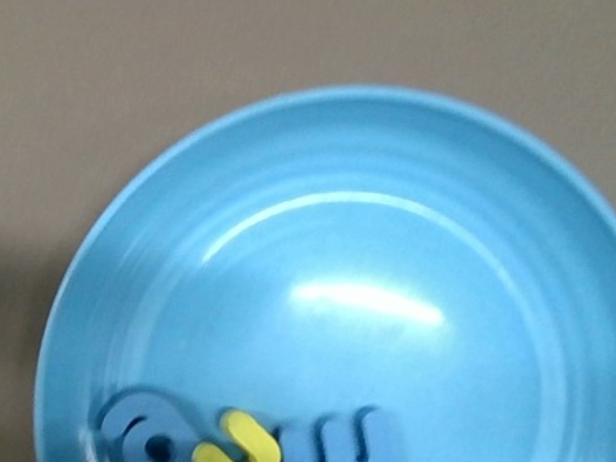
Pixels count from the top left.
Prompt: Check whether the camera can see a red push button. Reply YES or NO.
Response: NO

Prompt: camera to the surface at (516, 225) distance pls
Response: 22.0 centimetres

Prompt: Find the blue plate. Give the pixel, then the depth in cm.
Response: (486, 221), 22.1 centimetres

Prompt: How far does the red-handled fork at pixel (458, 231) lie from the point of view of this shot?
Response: no red-handled fork in view

